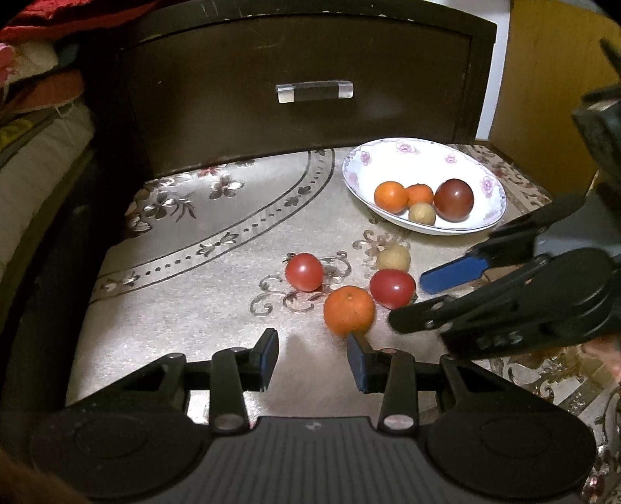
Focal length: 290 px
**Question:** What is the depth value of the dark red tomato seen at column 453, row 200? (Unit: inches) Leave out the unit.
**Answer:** 9.5

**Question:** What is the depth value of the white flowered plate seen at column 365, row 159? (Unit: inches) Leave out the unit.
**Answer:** 12.4

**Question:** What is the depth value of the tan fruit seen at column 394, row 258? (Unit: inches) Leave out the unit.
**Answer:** 8.5

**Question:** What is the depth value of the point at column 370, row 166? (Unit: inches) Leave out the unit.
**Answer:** 12.5

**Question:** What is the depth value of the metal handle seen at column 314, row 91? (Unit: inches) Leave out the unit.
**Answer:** 11.3

